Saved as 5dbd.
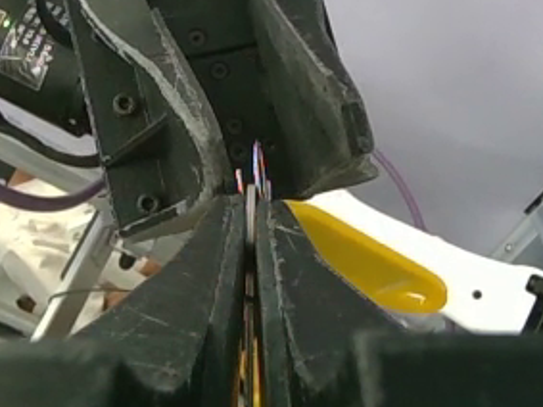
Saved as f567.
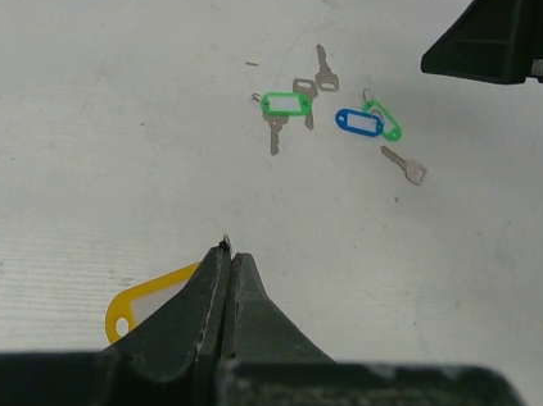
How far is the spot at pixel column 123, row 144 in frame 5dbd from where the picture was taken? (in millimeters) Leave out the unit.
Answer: 212
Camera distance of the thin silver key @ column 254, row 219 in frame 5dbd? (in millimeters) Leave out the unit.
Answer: 129
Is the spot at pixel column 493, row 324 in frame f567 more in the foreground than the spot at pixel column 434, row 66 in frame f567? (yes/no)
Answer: no
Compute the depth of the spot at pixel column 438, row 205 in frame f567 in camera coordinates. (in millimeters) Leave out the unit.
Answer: 492
